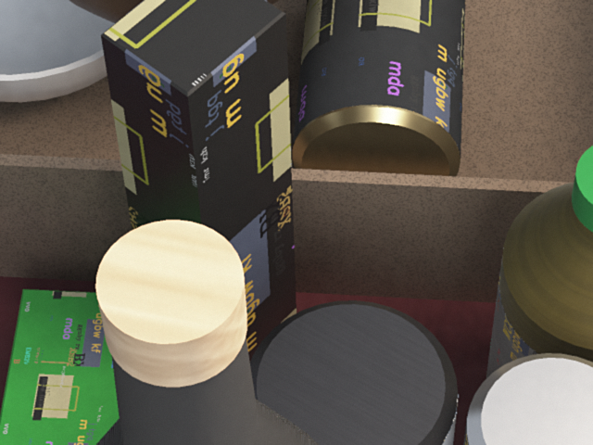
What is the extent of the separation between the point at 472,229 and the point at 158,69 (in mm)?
182

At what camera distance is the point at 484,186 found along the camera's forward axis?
0.66 metres

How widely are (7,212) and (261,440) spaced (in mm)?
298

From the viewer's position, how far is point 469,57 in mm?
793

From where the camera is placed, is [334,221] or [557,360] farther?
[334,221]

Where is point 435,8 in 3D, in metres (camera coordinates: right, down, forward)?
(0.055, -0.085, 0.731)

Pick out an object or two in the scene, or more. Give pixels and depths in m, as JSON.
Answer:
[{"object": "box", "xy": [210, 133], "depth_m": 0.563}]

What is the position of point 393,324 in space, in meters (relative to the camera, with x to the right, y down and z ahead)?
(0.030, 0.032, 0.576)

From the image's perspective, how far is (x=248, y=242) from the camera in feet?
2.06

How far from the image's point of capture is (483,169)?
2.488ft

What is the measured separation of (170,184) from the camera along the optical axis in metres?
0.59

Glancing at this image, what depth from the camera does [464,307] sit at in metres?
0.72

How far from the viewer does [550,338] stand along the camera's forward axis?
0.59 metres

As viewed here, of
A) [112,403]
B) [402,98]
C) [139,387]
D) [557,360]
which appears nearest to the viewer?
[139,387]

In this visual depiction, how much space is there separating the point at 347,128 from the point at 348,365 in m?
0.15

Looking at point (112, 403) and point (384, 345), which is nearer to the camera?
point (384, 345)

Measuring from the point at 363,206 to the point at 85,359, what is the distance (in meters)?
0.12

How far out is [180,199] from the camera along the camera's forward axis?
1.939 feet
